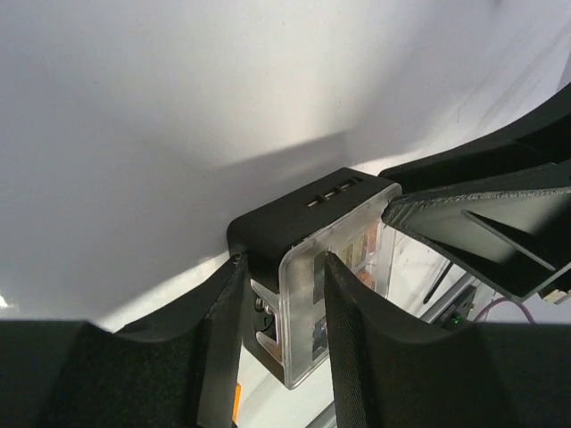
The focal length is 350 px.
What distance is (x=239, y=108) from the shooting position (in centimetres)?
13.7

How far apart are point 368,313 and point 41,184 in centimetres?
9.7

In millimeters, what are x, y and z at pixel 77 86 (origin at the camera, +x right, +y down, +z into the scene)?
(-59, -36, 97)

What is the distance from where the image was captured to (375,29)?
177 millimetres

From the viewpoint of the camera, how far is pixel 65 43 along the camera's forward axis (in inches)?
3.61

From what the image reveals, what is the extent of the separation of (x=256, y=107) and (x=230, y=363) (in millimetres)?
97

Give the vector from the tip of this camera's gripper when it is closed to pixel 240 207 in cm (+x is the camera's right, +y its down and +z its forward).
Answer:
(-1.4, -2.2, 0.6)

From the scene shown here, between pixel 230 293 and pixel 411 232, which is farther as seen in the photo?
pixel 411 232

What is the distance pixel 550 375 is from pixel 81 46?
118 mm

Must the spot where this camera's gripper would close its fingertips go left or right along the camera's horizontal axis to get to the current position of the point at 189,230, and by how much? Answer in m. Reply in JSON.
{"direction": "left", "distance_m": 0.033}

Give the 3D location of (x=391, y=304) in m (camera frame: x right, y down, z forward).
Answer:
(0.027, 0.023, 0.091)

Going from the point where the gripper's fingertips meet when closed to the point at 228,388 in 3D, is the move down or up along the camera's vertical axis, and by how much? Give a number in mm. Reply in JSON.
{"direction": "down", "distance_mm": 33}

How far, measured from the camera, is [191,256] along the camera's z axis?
14.6cm

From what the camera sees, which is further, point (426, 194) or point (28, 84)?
point (426, 194)

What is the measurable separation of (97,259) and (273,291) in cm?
6.6

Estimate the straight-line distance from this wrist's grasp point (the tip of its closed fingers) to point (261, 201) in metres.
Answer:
0.028

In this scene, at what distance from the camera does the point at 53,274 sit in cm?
11.0

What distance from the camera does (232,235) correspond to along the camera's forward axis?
5.99 inches

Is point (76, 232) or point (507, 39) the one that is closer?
point (76, 232)

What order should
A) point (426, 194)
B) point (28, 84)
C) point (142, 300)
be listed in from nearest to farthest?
point (28, 84) → point (142, 300) → point (426, 194)

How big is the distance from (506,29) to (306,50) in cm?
24.6

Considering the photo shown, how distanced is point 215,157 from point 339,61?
80 millimetres

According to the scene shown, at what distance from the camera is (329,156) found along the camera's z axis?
0.614ft

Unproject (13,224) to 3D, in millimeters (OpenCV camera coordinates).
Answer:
(-77, 2, 98)

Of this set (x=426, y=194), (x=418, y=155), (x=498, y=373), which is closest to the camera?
(x=498, y=373)

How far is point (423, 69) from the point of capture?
223 mm

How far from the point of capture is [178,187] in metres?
0.131
